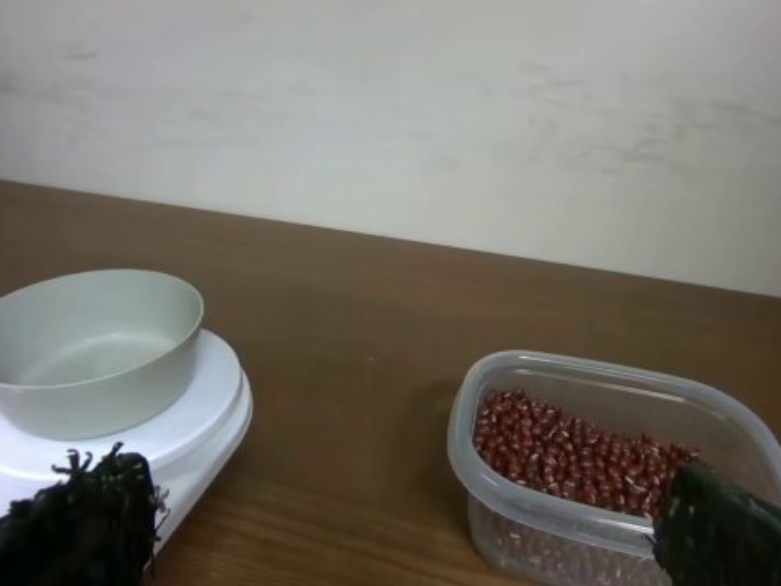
Which border of the frame, left or right, lies nearest the bowl near column 74, row 350?
A: left
B: right
Answer:
A: left
Was the camera aimed too far right to have the bowl near column 74, row 350 centred?
A: yes
B: no
Answer:
A: yes
